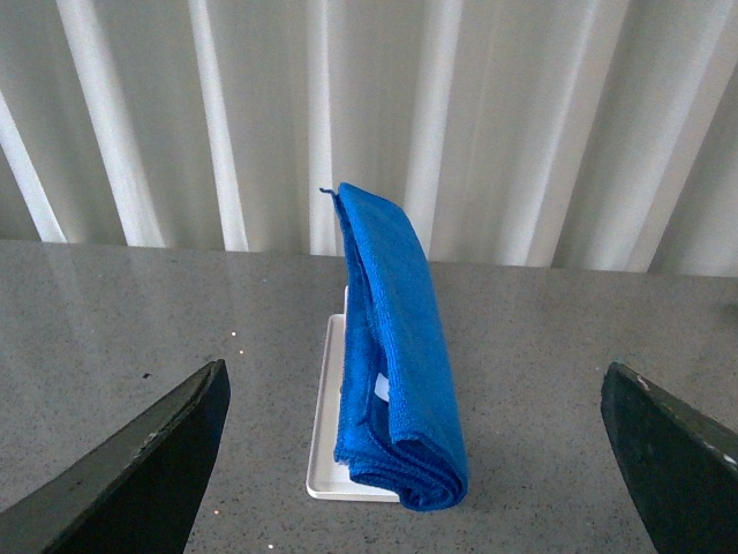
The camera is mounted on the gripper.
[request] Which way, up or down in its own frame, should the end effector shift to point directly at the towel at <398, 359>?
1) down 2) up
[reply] 1
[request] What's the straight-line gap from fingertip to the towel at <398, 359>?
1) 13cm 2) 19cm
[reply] 2
